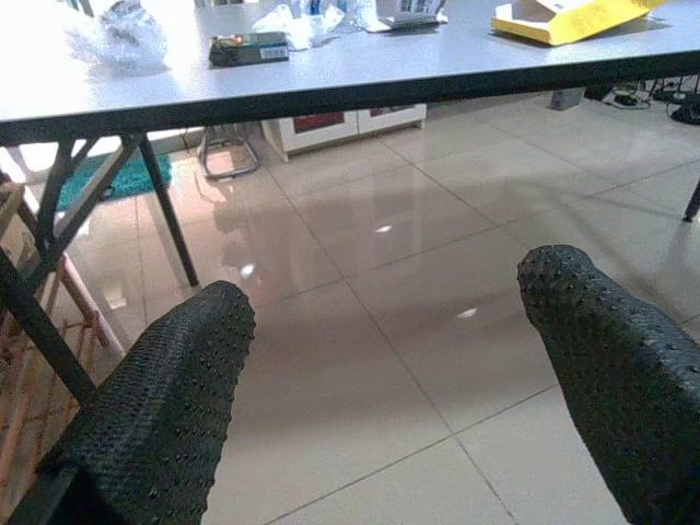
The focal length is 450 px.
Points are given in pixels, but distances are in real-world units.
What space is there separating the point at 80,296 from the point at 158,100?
0.717 metres

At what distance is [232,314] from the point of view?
0.090 metres

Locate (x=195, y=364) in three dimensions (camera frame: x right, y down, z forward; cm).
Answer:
(-2.5, 1.6, 7.1)

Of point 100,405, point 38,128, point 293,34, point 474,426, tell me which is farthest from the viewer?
point 474,426

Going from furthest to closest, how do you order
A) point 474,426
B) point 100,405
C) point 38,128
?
1. point 474,426
2. point 38,128
3. point 100,405

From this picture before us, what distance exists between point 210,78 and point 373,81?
0.588 feet

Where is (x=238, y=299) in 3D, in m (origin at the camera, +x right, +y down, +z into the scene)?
(-0.025, 0.008, 0.097)

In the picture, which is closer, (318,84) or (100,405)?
(100,405)

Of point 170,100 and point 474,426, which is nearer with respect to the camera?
point 170,100

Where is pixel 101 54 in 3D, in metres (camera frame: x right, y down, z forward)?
(-0.289, -0.240, 0.507)

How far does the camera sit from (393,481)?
807 mm

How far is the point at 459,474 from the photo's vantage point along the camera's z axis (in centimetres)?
80.9

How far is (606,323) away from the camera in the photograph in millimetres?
72

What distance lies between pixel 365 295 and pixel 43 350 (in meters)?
0.724

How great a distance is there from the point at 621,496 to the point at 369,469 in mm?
835

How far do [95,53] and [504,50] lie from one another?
46.1 centimetres

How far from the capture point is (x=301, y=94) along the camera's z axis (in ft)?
1.370

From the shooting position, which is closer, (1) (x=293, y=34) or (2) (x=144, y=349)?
(2) (x=144, y=349)

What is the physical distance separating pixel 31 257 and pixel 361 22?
0.576 m

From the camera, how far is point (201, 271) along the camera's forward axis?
1.299 m

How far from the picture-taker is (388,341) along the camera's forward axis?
105.1 centimetres

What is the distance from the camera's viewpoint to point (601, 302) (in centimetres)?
7.4

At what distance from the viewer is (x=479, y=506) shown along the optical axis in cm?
76.4
